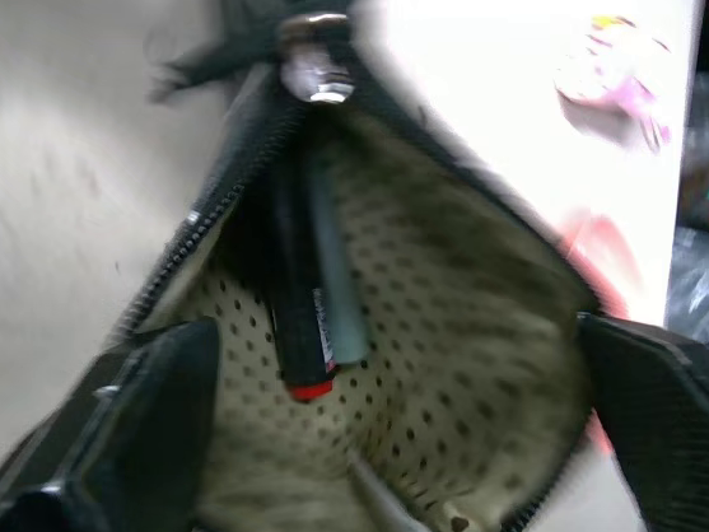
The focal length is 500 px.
Prompt: Work out how much farther point (x=540, y=75) lies from the camera than point (x=69, y=194) does. Report lengths in inches. Leave out the unit.
Response: 8.0

Prompt: How far would I have to move to get from the red marker at (x=297, y=323) to point (x=288, y=372) in a straight line, in inches? Leave out the unit.
Response: 0.6

Prompt: How big is the depth gap between point (x=591, y=199) and the red marker at (x=297, y=323), in inches? Leave out the unit.
Response: 9.7

